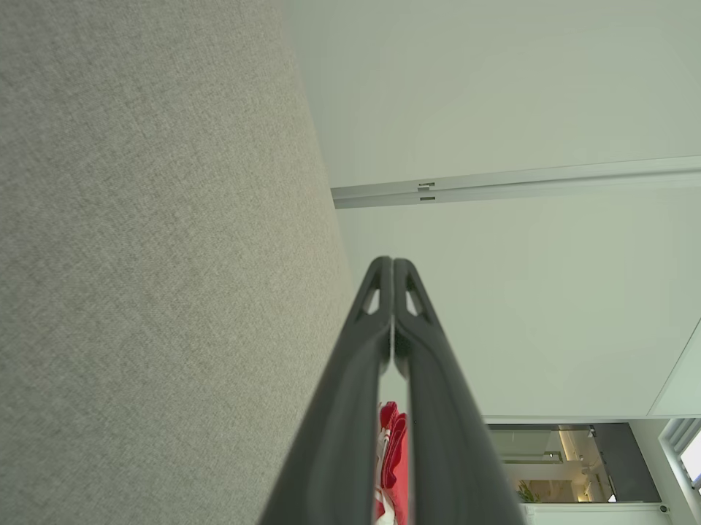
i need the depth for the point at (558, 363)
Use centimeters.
Roughly 110.2 cm
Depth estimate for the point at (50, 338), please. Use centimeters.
Roughly 13.2 cm
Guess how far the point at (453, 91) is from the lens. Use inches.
Roughly 25.4 in
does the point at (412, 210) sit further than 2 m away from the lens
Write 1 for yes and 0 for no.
0
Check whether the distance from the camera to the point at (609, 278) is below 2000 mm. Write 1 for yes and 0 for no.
1
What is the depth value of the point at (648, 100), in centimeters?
Roughly 60.0 cm
